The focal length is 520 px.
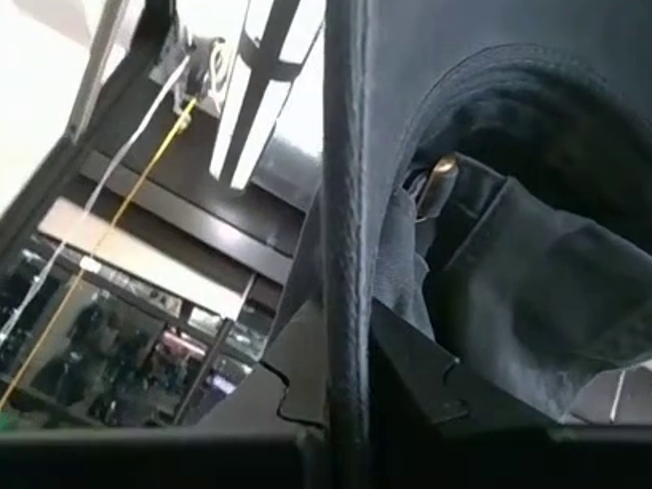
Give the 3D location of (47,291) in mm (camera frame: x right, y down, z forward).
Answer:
(-1926, 325, 3471)

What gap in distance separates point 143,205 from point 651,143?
3.857 meters

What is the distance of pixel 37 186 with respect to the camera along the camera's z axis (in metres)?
0.661

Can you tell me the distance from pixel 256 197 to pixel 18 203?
10.911 ft

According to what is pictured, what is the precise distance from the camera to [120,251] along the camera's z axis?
143.38 inches

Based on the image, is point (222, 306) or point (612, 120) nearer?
point (612, 120)

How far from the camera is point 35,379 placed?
333.4 centimetres

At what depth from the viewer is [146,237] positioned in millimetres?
3723

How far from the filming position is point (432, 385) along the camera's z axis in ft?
0.225

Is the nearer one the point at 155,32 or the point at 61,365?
the point at 155,32

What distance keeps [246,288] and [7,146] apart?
1818mm

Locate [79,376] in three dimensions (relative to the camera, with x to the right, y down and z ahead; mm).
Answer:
(-1664, 886, 3413)

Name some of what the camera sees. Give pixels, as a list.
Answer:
- brass strap buckle (433, 179)

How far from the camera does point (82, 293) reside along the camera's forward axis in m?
3.528

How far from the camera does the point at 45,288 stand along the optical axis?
3.474 metres

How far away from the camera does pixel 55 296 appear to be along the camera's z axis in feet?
11.400

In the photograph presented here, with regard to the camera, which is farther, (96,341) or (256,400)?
(96,341)

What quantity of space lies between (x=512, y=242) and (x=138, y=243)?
3.800 metres
